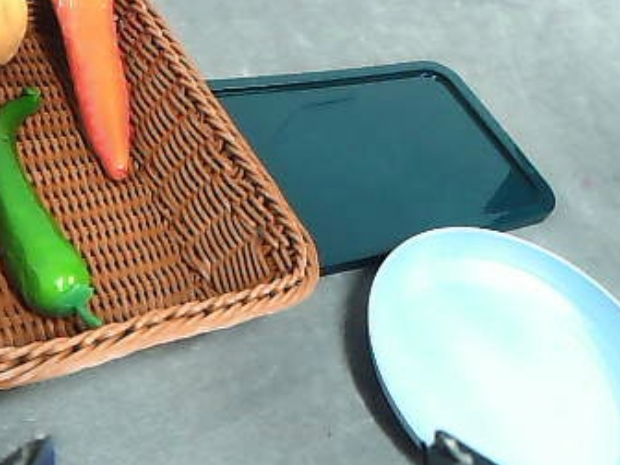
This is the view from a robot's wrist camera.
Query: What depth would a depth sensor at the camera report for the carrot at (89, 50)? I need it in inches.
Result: 18.5
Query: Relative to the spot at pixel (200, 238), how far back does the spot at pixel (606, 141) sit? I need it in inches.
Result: 10.8
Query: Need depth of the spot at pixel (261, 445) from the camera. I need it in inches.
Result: 16.1
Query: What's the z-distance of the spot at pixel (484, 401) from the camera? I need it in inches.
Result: 19.0
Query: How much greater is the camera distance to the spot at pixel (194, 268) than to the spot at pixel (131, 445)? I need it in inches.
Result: 2.6
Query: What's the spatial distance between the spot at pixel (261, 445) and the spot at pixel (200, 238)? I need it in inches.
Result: 4.6
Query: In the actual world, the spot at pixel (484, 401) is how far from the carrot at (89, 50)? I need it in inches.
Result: 11.7
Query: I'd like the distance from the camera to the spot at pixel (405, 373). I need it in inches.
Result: 18.5
